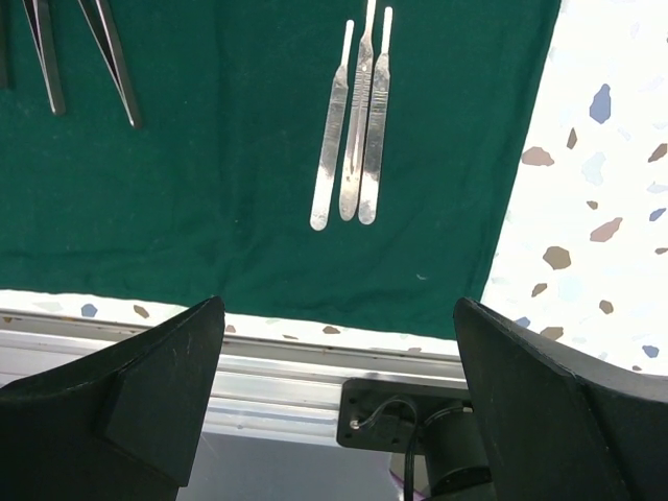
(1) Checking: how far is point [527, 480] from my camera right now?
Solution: Approximately 9.1 centimetres.
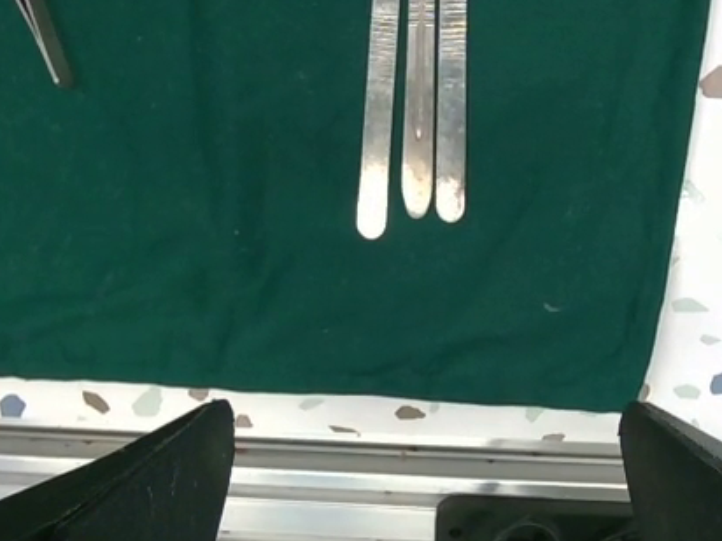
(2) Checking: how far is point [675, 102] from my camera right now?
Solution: Approximately 24.6 centimetres.
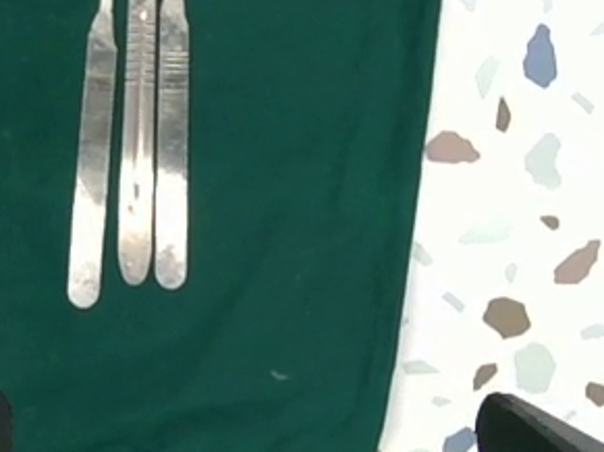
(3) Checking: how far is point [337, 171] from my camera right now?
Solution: Approximately 29.6 centimetres.
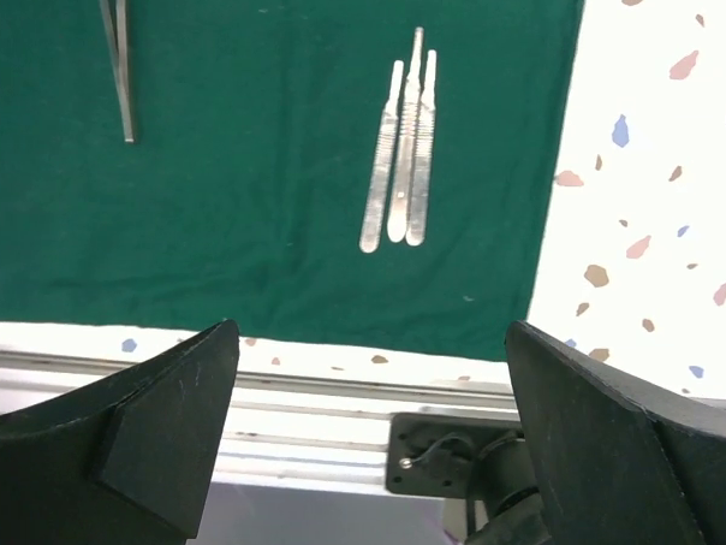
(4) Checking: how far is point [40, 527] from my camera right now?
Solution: Approximately 6.5 centimetres.
